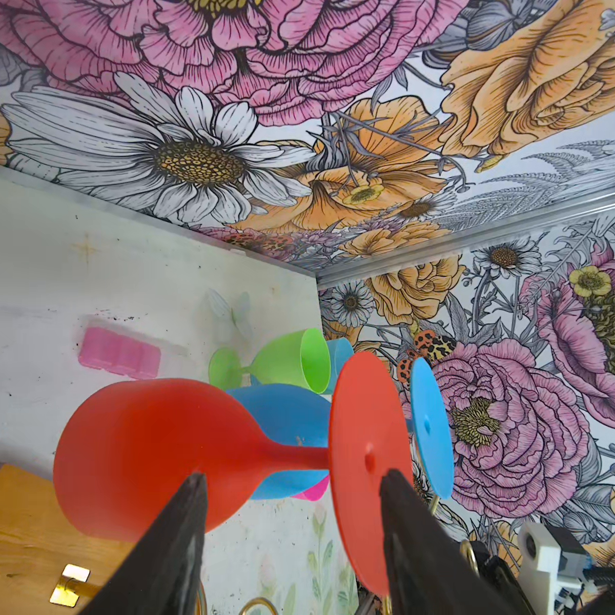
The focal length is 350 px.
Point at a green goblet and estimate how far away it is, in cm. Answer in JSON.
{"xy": [292, 360], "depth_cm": 44.6}
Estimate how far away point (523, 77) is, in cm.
35.2
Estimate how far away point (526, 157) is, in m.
0.506
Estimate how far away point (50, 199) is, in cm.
37.8
